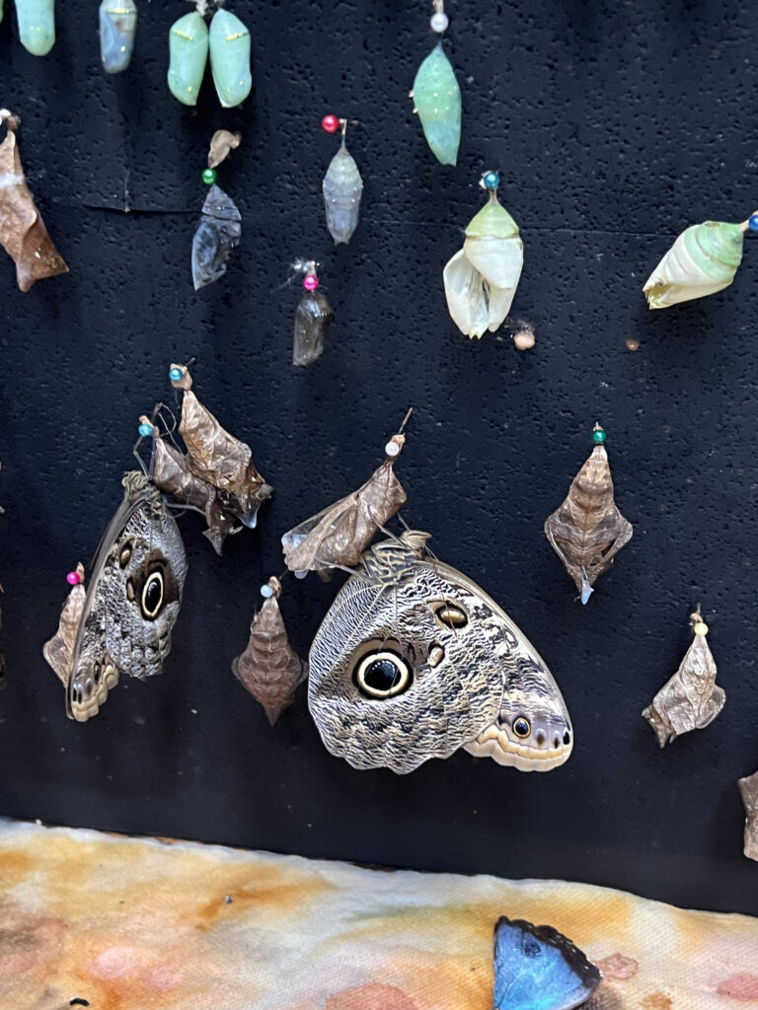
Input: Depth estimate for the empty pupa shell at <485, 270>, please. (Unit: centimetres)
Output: About 33.0 centimetres from the camera.
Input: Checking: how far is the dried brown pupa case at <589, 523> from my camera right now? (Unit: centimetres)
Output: The depth is 35.1 centimetres.
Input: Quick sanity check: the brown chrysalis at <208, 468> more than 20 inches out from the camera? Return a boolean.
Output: false
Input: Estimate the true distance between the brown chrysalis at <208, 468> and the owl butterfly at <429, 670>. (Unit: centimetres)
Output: That's roughly 7.6 centimetres.
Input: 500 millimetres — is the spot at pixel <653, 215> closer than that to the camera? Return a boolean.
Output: true
